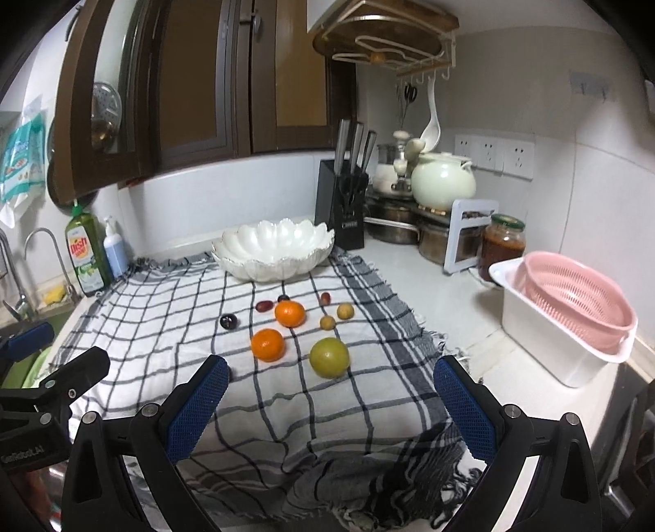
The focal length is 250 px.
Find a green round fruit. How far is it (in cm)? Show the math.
Location: (328, 355)
Endpoints: (329, 337), (329, 378)
Size in pixels = 378 - 337 = 41 px
True size ≈ 4.8 cm
Distance from the camera = focal length * true size / size in pixels = 250 * 4.8 / 41 = 29.3 cm
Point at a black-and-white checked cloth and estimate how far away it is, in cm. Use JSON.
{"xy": [367, 446], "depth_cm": 20.4}
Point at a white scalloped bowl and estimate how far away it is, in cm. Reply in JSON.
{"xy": [267, 252], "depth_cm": 63.4}
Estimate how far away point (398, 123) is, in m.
0.648
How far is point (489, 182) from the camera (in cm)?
52.3
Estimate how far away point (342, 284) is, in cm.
49.7
